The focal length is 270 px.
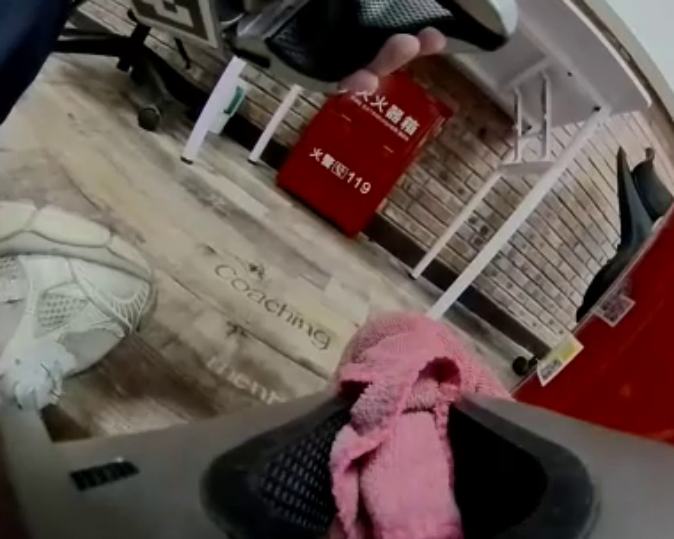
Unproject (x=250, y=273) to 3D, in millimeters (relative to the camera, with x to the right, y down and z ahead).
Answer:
(-139, 7, 442)

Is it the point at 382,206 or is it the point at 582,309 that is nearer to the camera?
the point at 582,309

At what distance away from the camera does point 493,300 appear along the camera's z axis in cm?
105.1

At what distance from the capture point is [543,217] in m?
0.892

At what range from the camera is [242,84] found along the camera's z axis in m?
0.863

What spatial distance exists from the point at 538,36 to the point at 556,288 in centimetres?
105.5

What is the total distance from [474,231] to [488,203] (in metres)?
0.130

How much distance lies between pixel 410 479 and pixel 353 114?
0.874 meters

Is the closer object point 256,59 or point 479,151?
point 256,59

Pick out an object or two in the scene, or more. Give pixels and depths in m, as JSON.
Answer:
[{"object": "cloth", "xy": [394, 440], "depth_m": 0.081}]

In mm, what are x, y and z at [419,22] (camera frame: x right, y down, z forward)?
(35, -125, 101)

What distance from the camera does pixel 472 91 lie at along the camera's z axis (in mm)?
795

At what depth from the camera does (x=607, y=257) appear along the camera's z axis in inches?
34.32

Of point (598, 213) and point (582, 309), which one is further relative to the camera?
point (598, 213)

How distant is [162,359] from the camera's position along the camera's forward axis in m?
0.246

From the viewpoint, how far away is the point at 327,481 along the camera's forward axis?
8.0 cm

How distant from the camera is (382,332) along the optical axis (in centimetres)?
10.6

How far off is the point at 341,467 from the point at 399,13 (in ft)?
0.647
